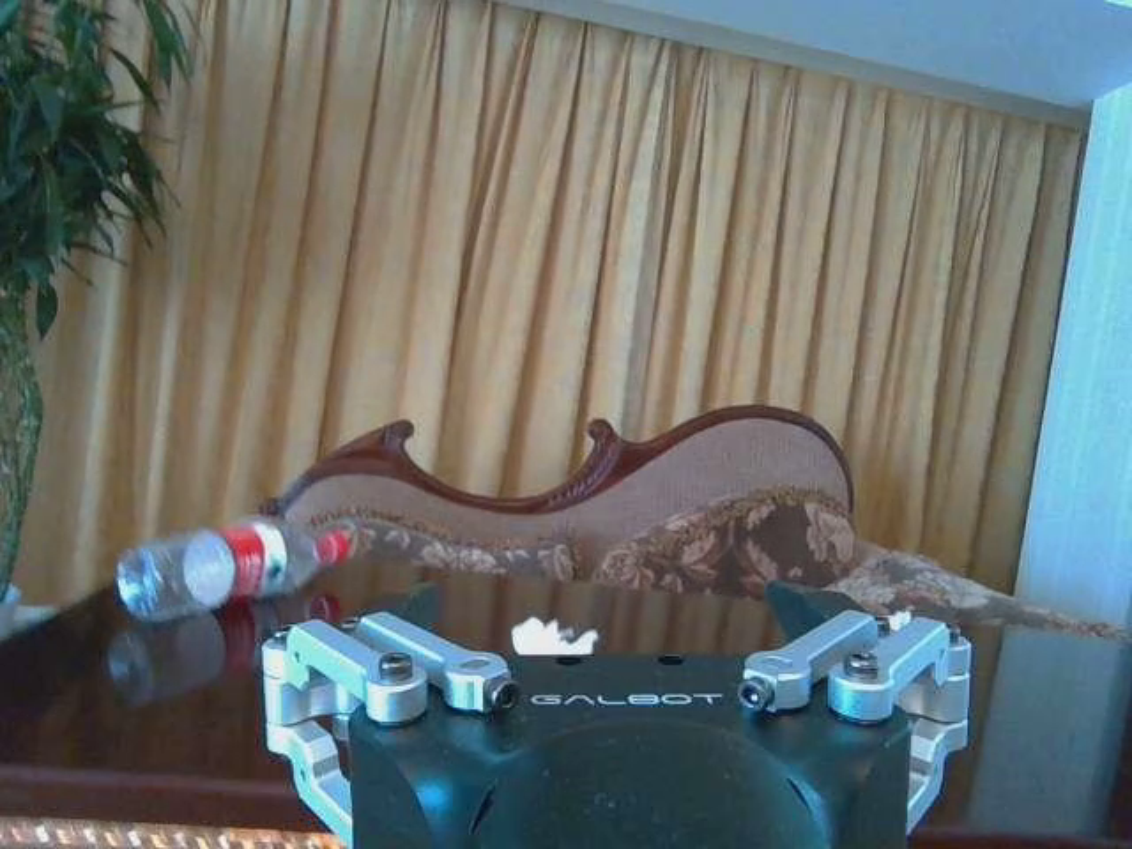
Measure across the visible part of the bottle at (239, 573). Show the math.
Actual size ≈ 6.1 cm
Edge pixels: (229, 528), (245, 599)
Size in the image = √((245 − 229)² + (599 − 528)²) = 73 px
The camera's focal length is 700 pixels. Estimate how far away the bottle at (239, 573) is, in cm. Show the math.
Depth = focal length × actual size / size in the image = 700 × 6.1 / 73 = 58.5 cm
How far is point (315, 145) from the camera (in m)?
2.346
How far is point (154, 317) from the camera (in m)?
2.299
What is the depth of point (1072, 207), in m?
2.630
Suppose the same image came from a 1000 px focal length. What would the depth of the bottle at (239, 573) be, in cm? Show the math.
Depth = focal length × actual size / size in the image = 1000 × 6.1 / 73 = 83.6 cm
